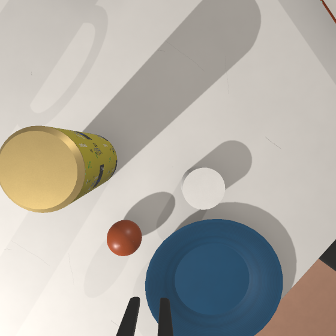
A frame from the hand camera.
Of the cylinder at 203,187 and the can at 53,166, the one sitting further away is the cylinder.
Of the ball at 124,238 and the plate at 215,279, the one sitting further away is the plate.
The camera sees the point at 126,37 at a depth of 26.8cm.
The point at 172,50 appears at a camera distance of 27.0cm.
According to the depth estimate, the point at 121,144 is 28.1cm from the camera.
